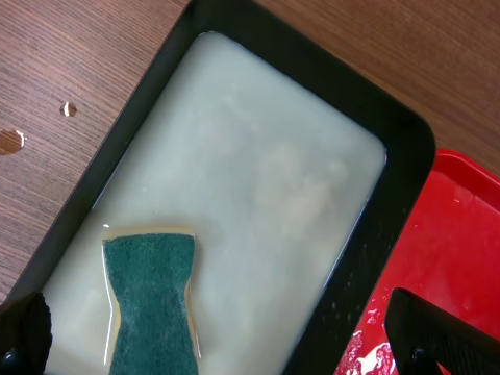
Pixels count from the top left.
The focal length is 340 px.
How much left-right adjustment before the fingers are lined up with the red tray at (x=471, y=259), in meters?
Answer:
0.205 m right
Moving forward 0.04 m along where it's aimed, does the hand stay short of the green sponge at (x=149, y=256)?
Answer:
yes
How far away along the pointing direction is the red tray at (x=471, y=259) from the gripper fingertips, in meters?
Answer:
around 0.147 m
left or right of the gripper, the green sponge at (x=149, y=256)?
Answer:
left
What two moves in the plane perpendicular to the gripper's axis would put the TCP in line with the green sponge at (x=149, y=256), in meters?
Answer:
0.039 m left, 0.049 m down
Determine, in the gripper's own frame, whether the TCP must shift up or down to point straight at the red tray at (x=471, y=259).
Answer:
down
